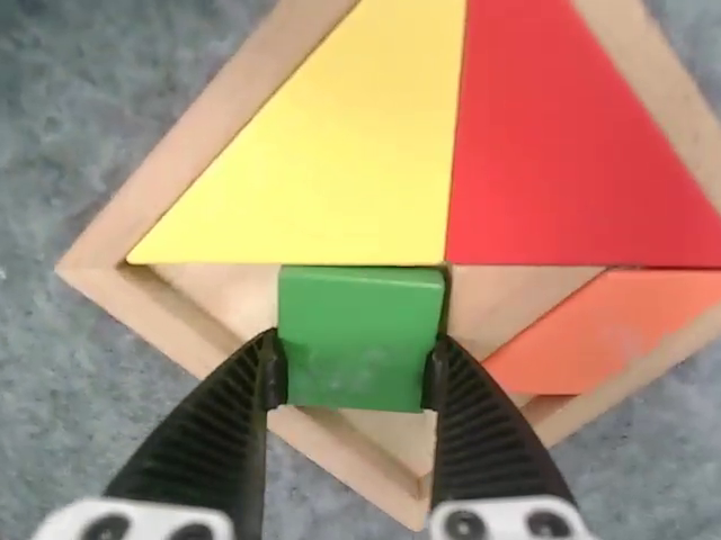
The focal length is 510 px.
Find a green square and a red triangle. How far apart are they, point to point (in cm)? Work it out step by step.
Green square: pixel (356, 325), depth ≈ 12.3 cm
Red triangle: pixel (569, 177), depth ≈ 11.9 cm
Offset across the image ≈ 6.0 cm
Depth offset = 12.3 - 11.9 = 0.4 cm
Straight-line distance = √(offset across the image² + depth offset²) = √(6.0² + 0.4²) = 6.0 cm
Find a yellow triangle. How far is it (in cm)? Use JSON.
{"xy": [336, 174], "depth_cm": 11.8}
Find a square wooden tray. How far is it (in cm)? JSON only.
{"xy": [196, 312], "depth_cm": 13.3}
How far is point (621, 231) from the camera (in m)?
0.12
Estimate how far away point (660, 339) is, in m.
0.14
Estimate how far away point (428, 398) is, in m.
0.12
